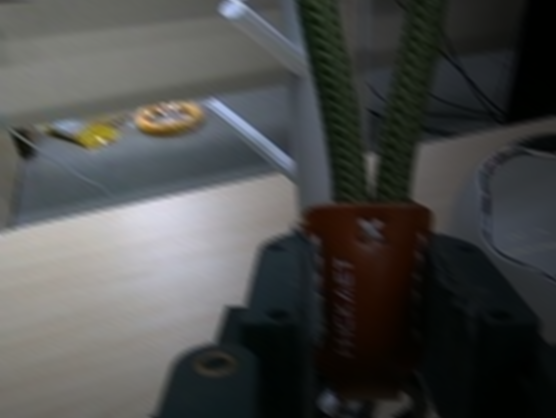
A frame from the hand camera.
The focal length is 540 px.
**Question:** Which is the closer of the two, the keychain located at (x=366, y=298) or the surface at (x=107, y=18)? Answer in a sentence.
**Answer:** The nearer to the camera, of the keychain located at (x=366, y=298) and the surface at (x=107, y=18), is the keychain located at (x=366, y=298).

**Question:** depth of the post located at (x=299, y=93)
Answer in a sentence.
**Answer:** Looking through the camera, the post located at (x=299, y=93) is about 20.9 centimetres away.

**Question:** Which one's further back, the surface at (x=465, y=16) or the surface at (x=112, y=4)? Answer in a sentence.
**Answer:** From the camera's viewpoint, the farther of the surface at (x=465, y=16) and the surface at (x=112, y=4) is the surface at (x=465, y=16).

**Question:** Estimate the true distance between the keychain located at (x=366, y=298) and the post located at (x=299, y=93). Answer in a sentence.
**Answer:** The Euclidean distance from the keychain located at (x=366, y=298) to the post located at (x=299, y=93) measures 13.1 centimetres.

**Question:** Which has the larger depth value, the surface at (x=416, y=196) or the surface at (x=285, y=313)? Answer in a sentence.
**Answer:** Looking at the surface at (x=416, y=196) and the surface at (x=285, y=313), the one further back is the surface at (x=416, y=196).

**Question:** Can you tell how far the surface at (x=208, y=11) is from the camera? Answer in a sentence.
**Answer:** Seen from the camera, the surface at (x=208, y=11) lies at a depth of 144.6 centimetres.

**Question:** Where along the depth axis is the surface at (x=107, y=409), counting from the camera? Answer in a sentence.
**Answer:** The surface at (x=107, y=409) lies at roughly 30.4 centimetres from the camera.

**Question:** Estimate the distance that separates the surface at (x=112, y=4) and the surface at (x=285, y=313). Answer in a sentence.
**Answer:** In the real scene, the surface at (x=112, y=4) and the surface at (x=285, y=313) are separated by 144.3 centimetres, point to point.

